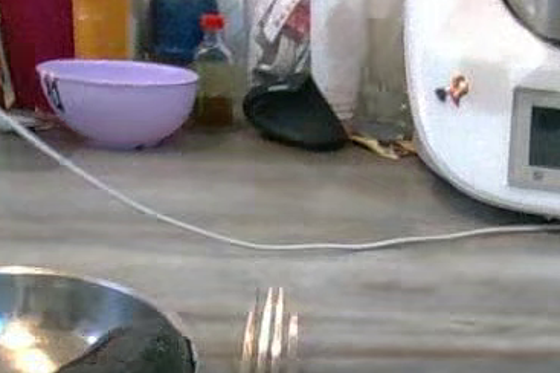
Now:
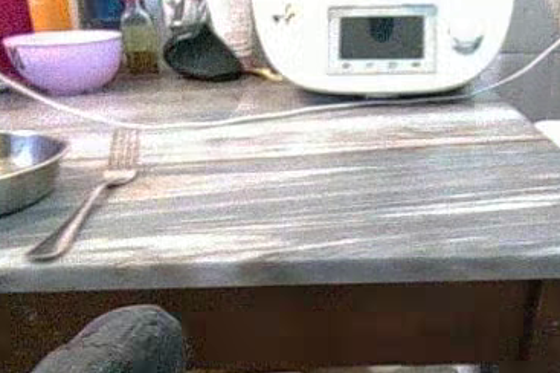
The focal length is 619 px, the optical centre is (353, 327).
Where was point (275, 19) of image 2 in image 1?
[439, 95]
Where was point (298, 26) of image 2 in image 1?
[471, 110]
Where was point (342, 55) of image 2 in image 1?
[532, 160]
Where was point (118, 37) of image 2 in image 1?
[192, 81]
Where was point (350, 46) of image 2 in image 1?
[543, 148]
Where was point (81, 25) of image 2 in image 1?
[138, 53]
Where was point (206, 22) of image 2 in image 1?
[307, 72]
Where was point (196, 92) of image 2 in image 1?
[294, 168]
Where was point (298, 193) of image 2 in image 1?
out of view
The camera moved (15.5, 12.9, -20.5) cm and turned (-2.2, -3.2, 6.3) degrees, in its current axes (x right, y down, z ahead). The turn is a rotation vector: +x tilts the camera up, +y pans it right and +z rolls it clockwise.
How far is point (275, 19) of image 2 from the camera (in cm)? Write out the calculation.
In image 1: (439, 95)
Lens distortion: small
Without the rotation = (439, 95) rotated by (2.2, 3.2, -6.3) degrees = (448, 55)
Parallax in x = 448 - 275 = 173 px
Pixels from centre = 448 - 353 = 95 px
Depth = (focal length * move right - pixels from centre * move ahead) / parallax = (619 * 15.5 - 95 * (-20.5)) / 173 = (9594.5 - (-1947.5)) / 173 = 11542 / 173 = 66.7 cm
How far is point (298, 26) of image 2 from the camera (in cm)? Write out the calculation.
In image 1: (471, 110)
Lens distortion: small
Without the rotation = (471, 110) rotated by (2.2, 3.2, -6.3) degrees = (483, 66)
Parallax in x = 483 - 298 = 185 px
Pixels from centre = 483 - 353 = 130 px
Depth = (focal length * move right - pixels from centre * move ahead) / parallax = (619 * 15.5 - 130 * (-20.5)) / 185 = (9594.5 - (-2665)) / 185 = 12259.5 / 185 = 66.3 cm
